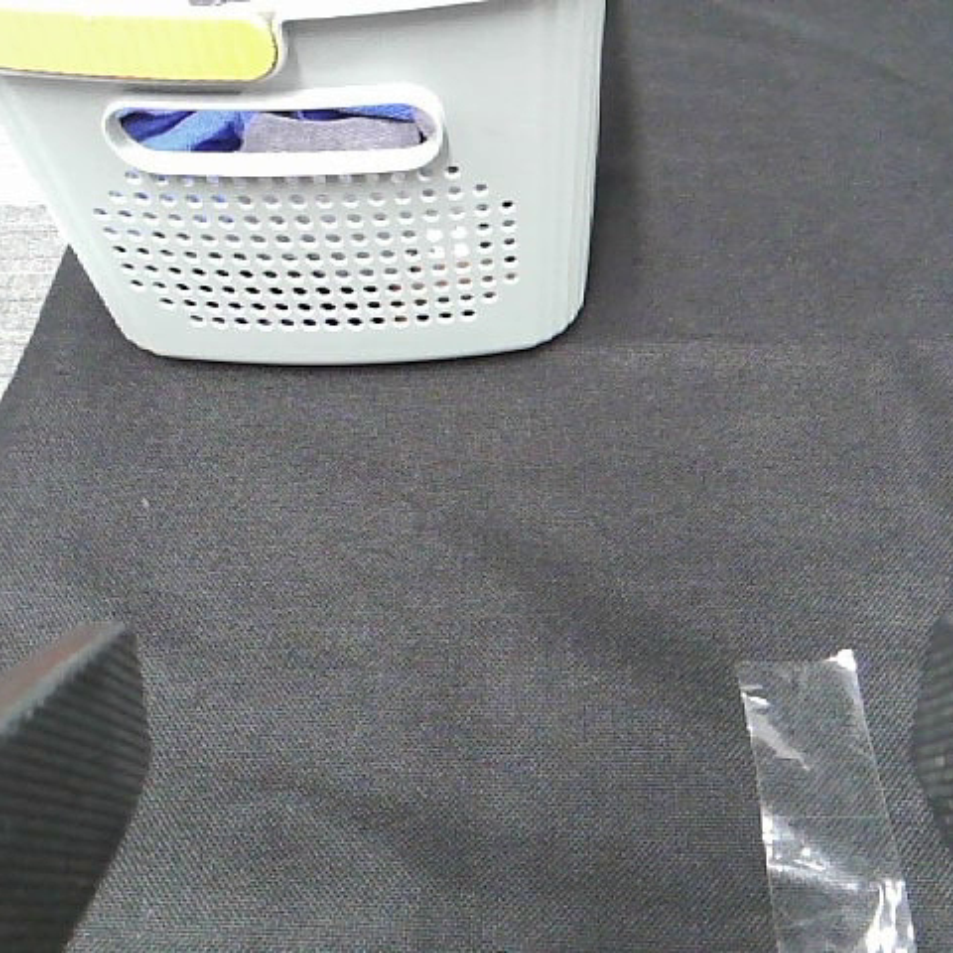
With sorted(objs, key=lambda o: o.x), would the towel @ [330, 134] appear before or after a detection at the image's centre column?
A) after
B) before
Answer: B)
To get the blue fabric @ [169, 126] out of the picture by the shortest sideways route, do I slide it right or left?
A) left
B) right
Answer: A)
